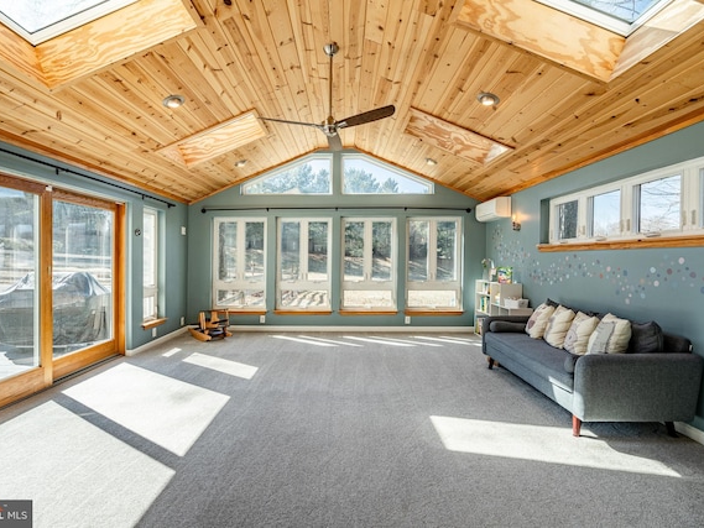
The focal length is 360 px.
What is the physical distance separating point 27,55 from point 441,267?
5940 mm

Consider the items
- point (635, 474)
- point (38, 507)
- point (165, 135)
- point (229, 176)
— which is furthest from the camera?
point (229, 176)

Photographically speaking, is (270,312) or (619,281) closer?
(619,281)

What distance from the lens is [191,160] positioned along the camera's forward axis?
4826 mm

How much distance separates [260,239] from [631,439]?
18.6 ft

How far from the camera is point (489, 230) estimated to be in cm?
647

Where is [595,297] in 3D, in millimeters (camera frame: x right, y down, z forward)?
(2523, 347, 3811)

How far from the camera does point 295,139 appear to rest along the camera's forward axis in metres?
5.40

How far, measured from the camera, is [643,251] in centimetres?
322

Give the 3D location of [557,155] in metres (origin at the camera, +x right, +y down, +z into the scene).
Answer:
(2.23, -1.18, 3.98)

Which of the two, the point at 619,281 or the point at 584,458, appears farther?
the point at 619,281

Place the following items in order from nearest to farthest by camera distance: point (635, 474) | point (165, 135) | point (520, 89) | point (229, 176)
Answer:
1. point (635, 474)
2. point (520, 89)
3. point (165, 135)
4. point (229, 176)

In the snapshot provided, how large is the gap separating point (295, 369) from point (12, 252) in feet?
9.69

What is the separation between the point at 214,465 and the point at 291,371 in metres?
1.95

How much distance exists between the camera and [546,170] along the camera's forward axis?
4480 millimetres

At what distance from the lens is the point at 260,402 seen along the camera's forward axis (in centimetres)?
324

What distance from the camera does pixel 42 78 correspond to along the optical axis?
8.03 ft

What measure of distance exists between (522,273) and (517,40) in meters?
3.61

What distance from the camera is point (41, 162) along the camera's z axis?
3.32m

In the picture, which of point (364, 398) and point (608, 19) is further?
point (364, 398)

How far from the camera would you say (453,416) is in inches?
120

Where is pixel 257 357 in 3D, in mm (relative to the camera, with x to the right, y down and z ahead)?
(-1248, 1243, 4734)

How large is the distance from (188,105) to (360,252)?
12.7ft
